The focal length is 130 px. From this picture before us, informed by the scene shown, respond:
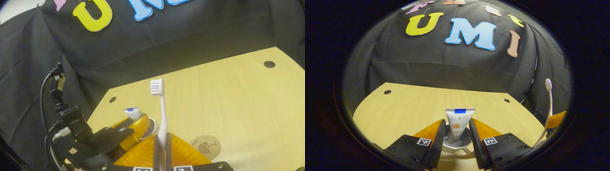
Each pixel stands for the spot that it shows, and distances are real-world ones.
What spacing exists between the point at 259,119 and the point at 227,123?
10.1 centimetres

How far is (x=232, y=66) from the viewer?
0.47 metres

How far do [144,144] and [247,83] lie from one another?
439mm

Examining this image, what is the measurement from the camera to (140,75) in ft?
2.68

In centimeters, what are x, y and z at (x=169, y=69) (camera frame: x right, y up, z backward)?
(9.8, 10.4, -71.3)

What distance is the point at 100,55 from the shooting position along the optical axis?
2.614 ft

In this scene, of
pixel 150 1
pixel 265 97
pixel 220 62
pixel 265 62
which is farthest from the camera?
pixel 220 62

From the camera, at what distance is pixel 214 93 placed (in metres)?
0.41

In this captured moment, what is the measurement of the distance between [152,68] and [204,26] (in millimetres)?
410

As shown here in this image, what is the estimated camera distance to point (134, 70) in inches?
31.72

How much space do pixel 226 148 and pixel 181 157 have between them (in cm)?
24.2

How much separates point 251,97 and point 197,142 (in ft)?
0.79

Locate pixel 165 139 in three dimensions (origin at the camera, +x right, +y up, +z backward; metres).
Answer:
(0.014, -0.072, -0.133)

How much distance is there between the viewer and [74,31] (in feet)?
2.34

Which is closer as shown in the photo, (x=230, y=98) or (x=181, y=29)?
(x=230, y=98)

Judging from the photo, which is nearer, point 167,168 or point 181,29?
point 167,168

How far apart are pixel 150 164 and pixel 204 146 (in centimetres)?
26.1

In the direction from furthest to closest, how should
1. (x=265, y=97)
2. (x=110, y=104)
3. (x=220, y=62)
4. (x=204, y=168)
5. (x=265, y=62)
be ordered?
1. (x=110, y=104)
2. (x=220, y=62)
3. (x=265, y=62)
4. (x=265, y=97)
5. (x=204, y=168)

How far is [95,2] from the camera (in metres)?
0.54

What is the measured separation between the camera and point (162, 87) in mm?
163

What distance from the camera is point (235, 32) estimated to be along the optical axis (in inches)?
16.33

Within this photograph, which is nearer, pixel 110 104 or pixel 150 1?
pixel 150 1

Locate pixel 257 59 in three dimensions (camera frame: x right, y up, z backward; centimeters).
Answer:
(49.0, 13.8, -41.0)
